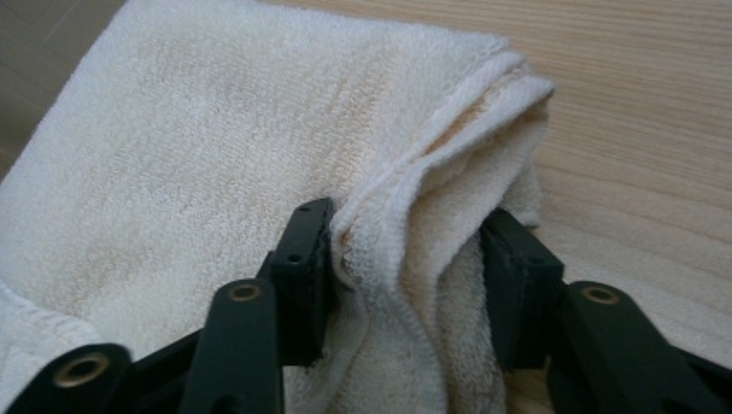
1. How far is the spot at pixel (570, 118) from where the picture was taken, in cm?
11.8 centimeters
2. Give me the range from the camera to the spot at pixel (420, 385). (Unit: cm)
7.8 centimeters
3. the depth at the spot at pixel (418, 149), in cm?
7.8 centimeters
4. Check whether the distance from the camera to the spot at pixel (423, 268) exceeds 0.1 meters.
no
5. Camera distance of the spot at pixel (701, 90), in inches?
4.3 inches
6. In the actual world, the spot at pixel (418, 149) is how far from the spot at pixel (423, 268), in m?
0.025 meters
